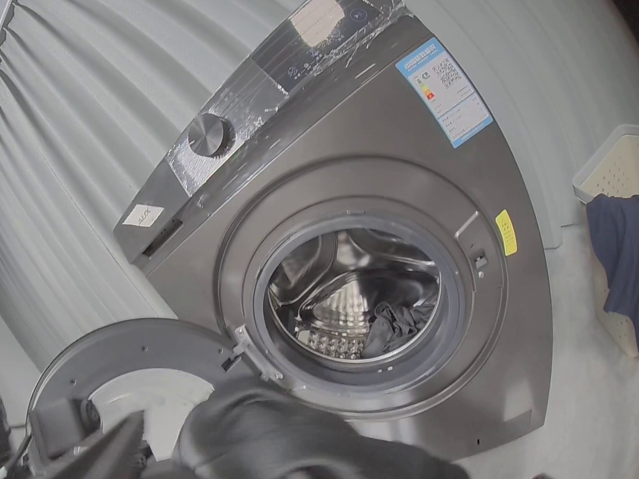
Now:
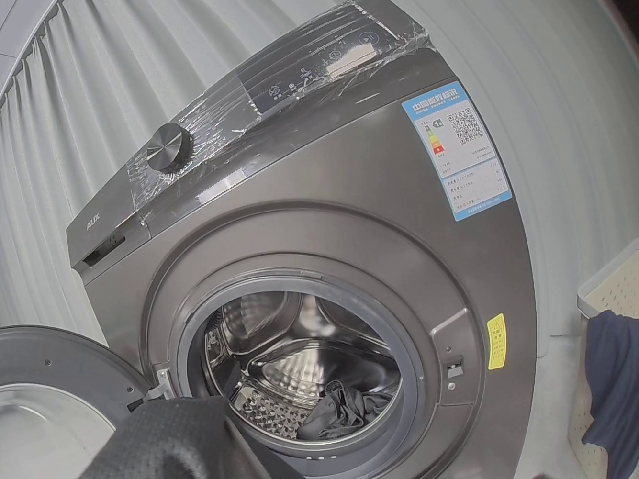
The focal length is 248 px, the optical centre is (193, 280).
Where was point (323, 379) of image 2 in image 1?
[368, 307]
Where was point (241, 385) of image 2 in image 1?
[299, 330]
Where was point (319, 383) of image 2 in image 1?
[365, 311]
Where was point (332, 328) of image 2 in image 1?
[367, 257]
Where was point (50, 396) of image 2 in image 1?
[153, 377]
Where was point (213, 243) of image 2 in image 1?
[267, 206]
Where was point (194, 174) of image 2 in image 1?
[240, 153]
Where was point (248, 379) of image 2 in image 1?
[302, 324]
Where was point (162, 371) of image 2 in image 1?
[240, 329]
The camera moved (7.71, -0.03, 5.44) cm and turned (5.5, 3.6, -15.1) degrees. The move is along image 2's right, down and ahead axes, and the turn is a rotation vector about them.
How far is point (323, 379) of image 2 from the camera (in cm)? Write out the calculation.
In image 1: (368, 307)
Lens distortion: too large to triangulate
Estimated depth ≈ 55.9 cm
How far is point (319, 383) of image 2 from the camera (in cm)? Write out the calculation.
In image 1: (365, 311)
Lens distortion: too large to triangulate
Estimated depth ≈ 56.4 cm
